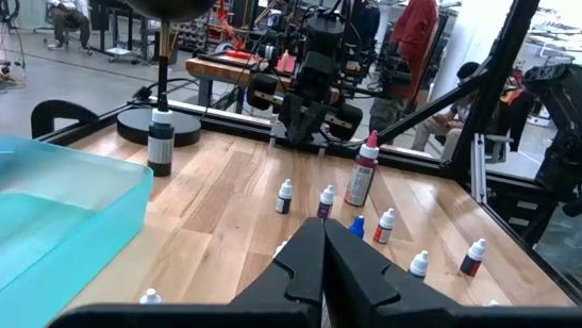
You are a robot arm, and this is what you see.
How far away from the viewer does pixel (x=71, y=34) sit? Around 13.4 feet.
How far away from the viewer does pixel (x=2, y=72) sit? Around 9.8 feet.
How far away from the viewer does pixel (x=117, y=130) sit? Around 1.9 feet.
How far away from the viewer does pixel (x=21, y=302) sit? Around 0.7 feet.
